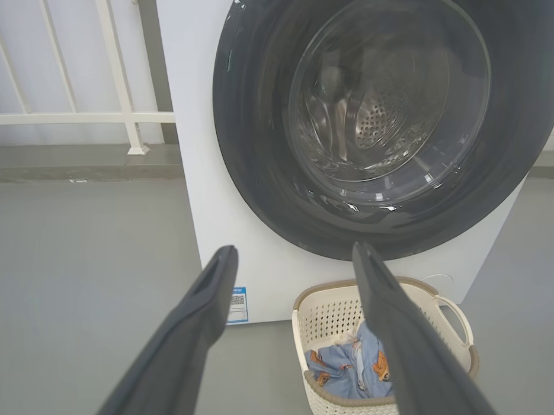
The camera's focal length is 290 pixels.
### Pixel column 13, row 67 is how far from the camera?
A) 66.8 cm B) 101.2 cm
B

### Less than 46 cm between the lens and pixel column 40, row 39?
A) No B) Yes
A

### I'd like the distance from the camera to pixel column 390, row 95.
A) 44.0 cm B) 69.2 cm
A

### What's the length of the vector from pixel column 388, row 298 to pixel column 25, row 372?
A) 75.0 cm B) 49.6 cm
A

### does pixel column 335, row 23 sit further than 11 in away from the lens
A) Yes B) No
A

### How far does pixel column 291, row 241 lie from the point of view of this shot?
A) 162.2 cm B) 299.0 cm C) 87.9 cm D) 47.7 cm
D

